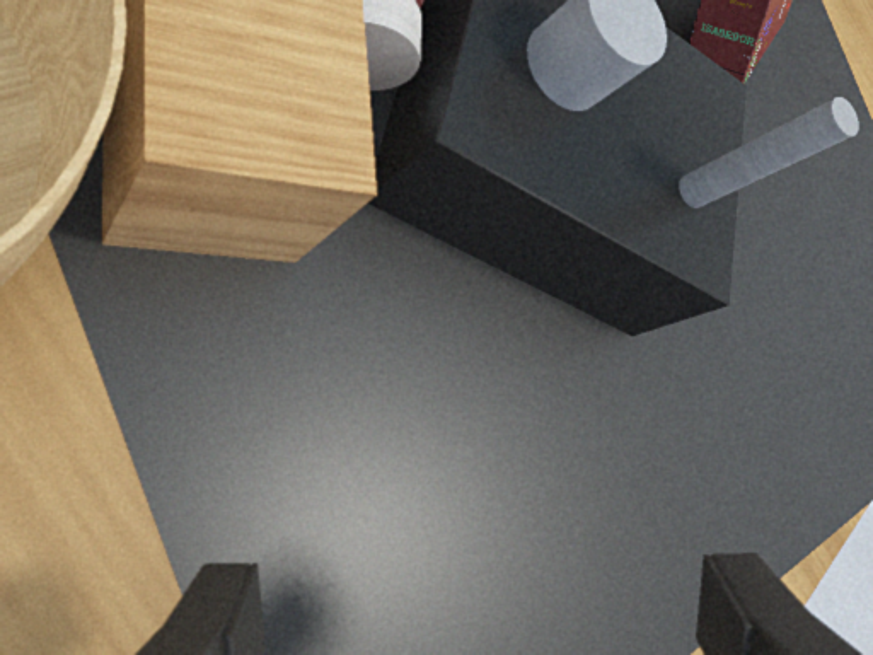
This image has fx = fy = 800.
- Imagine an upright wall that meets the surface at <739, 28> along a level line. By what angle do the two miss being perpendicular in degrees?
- around 90 degrees
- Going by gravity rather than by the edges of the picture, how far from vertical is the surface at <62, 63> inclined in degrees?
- around 10 degrees
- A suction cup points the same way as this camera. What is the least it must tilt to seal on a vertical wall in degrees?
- around 56 degrees
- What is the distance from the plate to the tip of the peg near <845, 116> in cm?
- around 5 centimetres
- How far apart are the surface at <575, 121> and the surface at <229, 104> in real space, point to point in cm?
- around 10 centimetres
